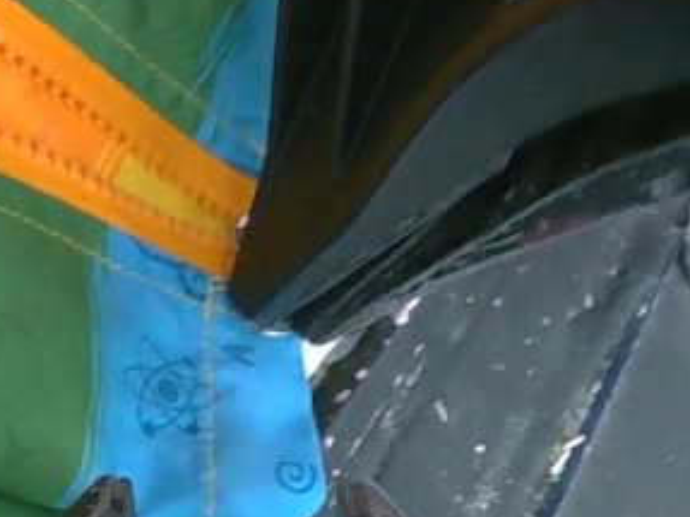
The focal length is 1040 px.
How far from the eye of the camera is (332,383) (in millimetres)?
233

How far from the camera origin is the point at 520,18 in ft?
0.39

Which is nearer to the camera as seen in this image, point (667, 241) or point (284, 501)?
point (284, 501)

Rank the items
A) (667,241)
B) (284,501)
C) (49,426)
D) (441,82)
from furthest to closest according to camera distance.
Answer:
(667,241) → (284,501) → (49,426) → (441,82)

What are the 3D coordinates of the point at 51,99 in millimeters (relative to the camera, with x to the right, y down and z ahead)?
(-53, -28, 184)

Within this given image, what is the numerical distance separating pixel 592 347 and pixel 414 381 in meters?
0.07

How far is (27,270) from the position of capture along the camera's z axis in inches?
6.53

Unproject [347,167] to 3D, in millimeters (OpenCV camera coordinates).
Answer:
(0, -14, 166)

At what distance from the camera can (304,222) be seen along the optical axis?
0.573 feet

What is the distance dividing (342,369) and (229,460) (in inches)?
2.42

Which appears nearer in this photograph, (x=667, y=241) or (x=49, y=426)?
(x=49, y=426)

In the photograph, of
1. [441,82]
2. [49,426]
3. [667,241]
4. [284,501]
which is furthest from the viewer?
[667,241]

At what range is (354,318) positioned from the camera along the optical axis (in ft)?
0.61

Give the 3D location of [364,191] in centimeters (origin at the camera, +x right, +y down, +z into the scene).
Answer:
(0.2, -1.0, 15.9)

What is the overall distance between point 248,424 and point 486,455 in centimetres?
8.7

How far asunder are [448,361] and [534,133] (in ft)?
0.40

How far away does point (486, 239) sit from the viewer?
0.16m

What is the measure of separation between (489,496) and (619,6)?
0.535 ft

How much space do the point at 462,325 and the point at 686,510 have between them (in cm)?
8.3

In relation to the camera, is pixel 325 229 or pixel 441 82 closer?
pixel 441 82

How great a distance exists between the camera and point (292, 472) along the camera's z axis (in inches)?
7.19

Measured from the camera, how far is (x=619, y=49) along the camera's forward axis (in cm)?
11.6

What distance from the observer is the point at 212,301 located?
195 mm
